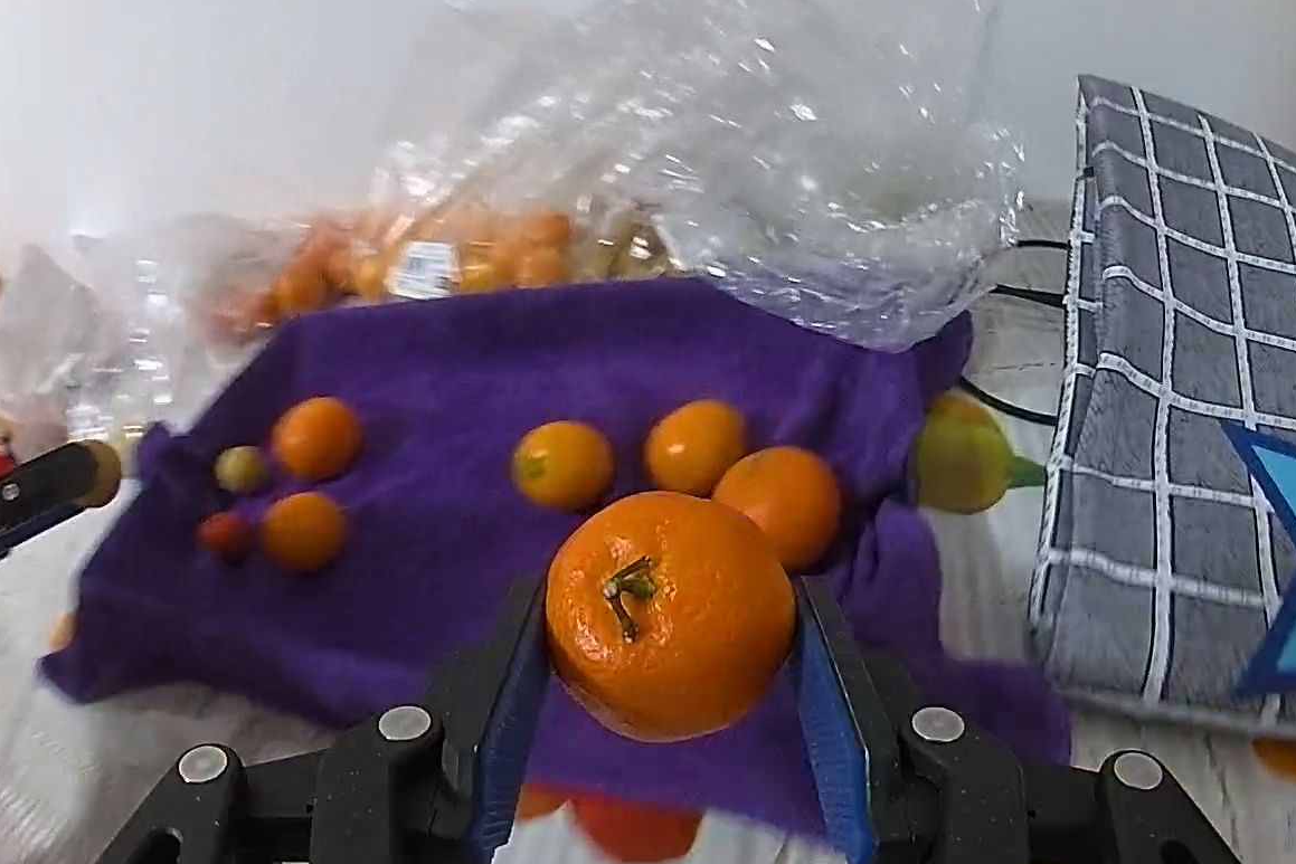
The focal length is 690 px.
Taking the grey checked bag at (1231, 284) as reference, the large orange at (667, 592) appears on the left side in the photo.
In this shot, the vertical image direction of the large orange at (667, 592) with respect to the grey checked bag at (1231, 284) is down.
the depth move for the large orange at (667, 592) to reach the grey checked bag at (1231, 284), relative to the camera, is farther
